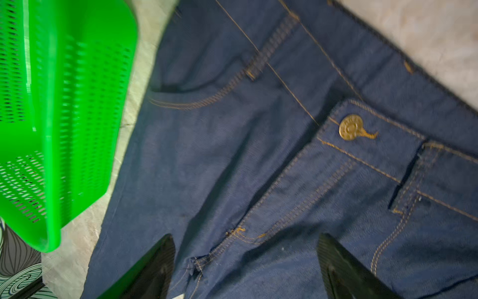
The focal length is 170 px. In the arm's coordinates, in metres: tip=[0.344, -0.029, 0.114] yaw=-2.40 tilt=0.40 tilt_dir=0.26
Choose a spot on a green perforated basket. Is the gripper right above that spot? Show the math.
Green perforated basket: pixel (51, 116)
Going straight down, the gripper lands at: (276, 169)
Error right in the picture ≈ -0.180 m
Error up in the picture ≈ 0.058 m
Picture right, in the arm's axes = (cos(yaw), sin(yaw)) = (cos(-2.40), sin(-2.40)) = (-0.737, -0.675)
Picture up, in the arm's axes = (-sin(yaw), cos(yaw)) = (0.675, -0.737)
Move = error right × picture right + error up × picture up = -0.180 × (-0.737, -0.675) + 0.058 × (0.675, -0.737) = (0.172, 0.079) m
Goal = tip + move = (0.344, -0.029) + (0.172, 0.079) = (0.516, 0.050) m
Distance to move = √(0.172² + 0.079²) = 0.189 m
Lined up (within 0.02 m)? 0.189 ≥ 0.02, so no
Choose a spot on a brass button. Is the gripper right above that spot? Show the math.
Brass button: pixel (350, 127)
Going straight down, the gripper lands at: (276, 169)
Error right in the picture ≈ 0.064 m
Error up in the picture ≈ 0.049 m
Picture right, in the arm's axes = (cos(yaw), sin(yaw)) = (cos(-2.40), sin(-2.40)) = (-0.737, -0.675)
Picture up, in the arm's axes = (-sin(yaw), cos(yaw)) = (0.675, -0.737)
Move = error right × picture right + error up × picture up = 0.064 × (-0.737, -0.675) + 0.049 × (0.675, -0.737) = (-0.014, -0.079) m
Goal = tip + move = (0.344, -0.029) + (-0.014, -0.079) = (0.330, -0.108) m
Distance to move = √((-0.014)² + (-0.079)²) = 0.080 m
Lined up (within 0.02 m)? 0.080 ≥ 0.02, so no
